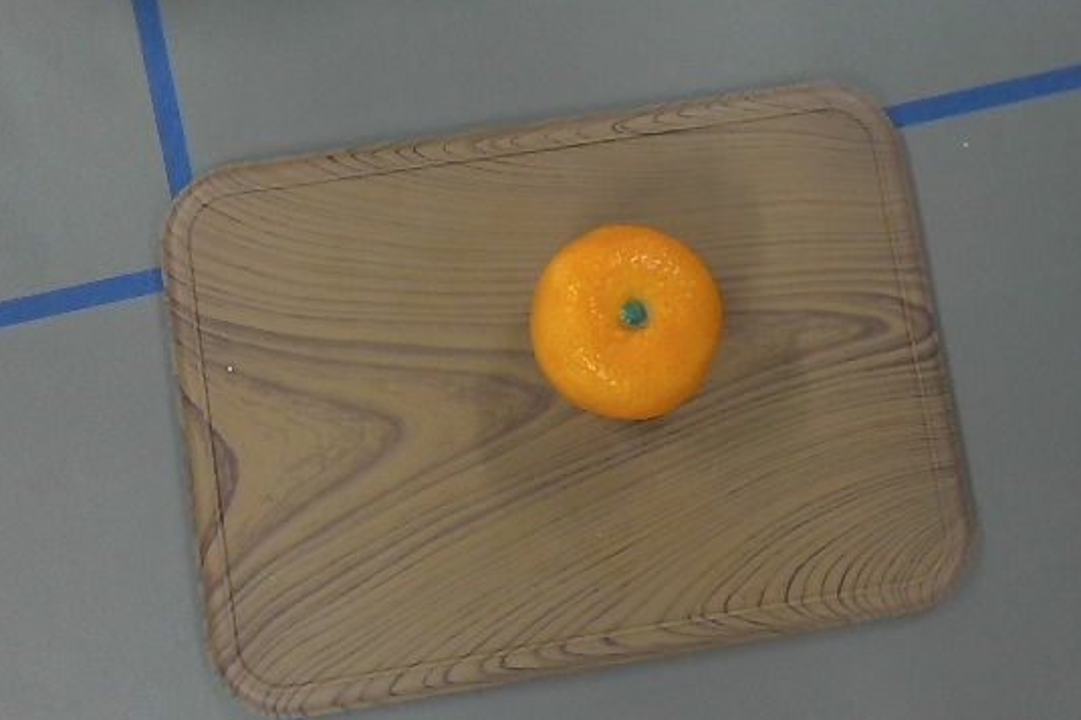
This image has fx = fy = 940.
**Give your best guess for how wide the orange at pixel x=626, y=317 is. (in mm) Digits only.**
66

**How far is the orange at pixel x=626, y=317 from me, looking through this camera, in mm? Digits only.**
321

